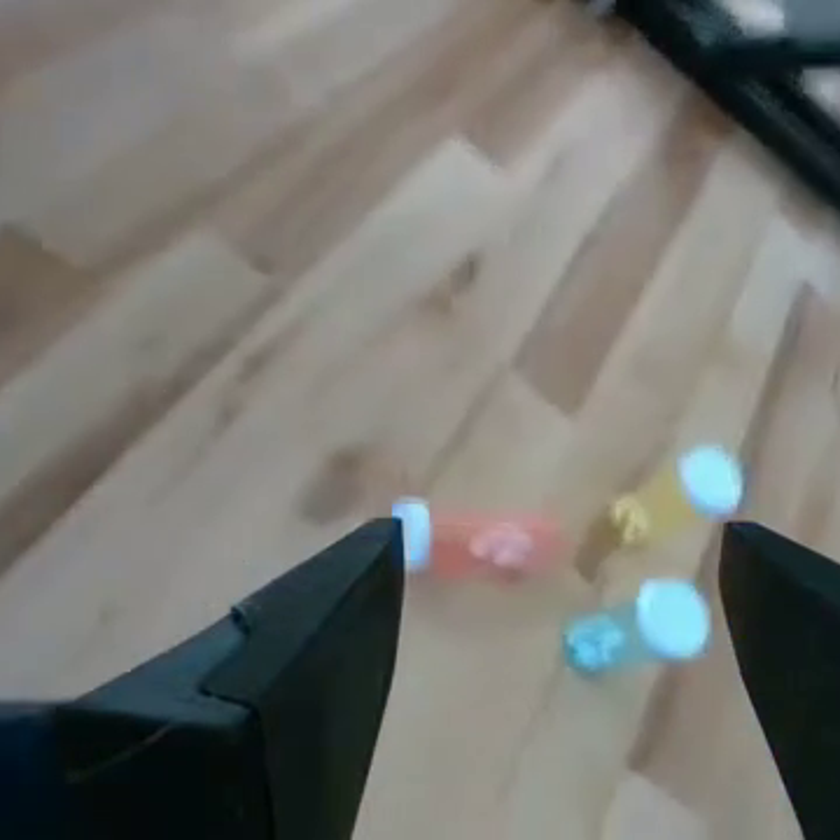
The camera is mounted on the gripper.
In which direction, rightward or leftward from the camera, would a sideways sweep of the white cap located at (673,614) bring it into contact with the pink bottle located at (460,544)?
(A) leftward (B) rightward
A
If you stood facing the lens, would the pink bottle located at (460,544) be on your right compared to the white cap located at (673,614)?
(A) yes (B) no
A
